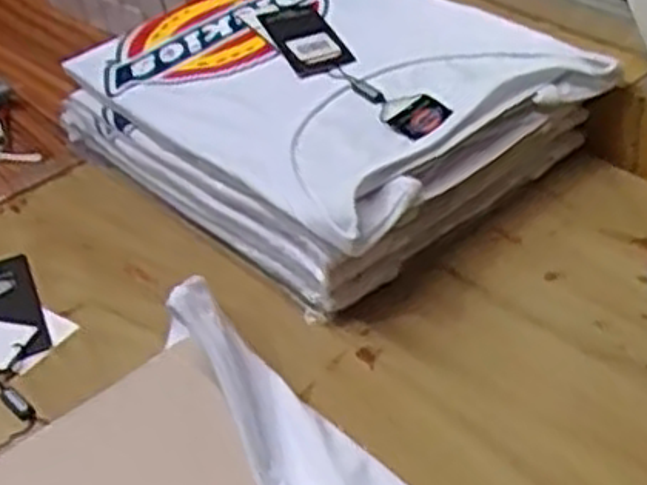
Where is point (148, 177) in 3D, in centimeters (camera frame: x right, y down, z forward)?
(-13.4, -5.0, 77.5)

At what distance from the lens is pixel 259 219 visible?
2.143 ft

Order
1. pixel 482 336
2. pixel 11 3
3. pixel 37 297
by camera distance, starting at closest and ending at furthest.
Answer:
pixel 482 336 → pixel 37 297 → pixel 11 3

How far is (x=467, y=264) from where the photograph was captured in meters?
0.68

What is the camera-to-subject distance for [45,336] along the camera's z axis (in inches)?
26.45

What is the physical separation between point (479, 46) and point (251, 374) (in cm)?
32.7

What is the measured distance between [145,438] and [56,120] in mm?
345

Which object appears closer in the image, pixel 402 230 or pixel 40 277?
pixel 402 230

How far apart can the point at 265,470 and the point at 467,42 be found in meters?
0.38

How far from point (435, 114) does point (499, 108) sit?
4.5cm

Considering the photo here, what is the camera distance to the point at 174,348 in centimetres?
62.8

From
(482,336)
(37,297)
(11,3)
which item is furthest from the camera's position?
(11,3)

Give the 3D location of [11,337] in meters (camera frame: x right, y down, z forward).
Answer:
(-0.203, 0.062, 0.668)

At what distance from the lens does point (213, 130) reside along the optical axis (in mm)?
710

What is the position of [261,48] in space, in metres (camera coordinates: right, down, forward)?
(-0.049, -0.155, 0.795)

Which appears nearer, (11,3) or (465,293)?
(465,293)

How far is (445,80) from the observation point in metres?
0.73

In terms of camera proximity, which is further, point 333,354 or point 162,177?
point 162,177

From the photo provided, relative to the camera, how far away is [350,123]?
0.69m

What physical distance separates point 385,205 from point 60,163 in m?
0.35

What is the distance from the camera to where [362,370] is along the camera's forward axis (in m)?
0.61

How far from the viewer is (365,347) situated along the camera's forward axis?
62.6cm

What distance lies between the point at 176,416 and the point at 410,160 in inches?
8.63
